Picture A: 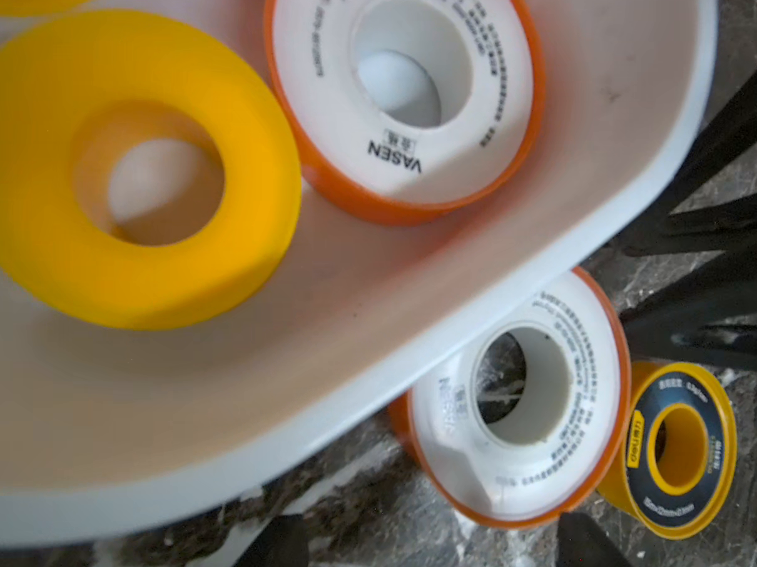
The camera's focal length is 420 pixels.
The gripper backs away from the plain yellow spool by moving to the right.
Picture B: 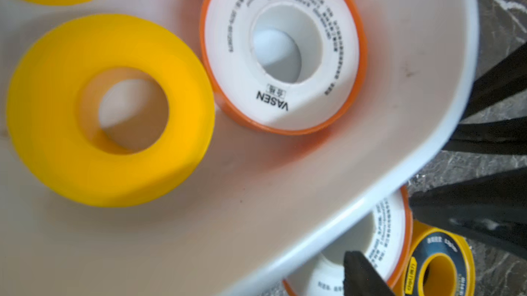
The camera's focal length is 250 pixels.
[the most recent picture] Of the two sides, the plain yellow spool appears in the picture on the left.
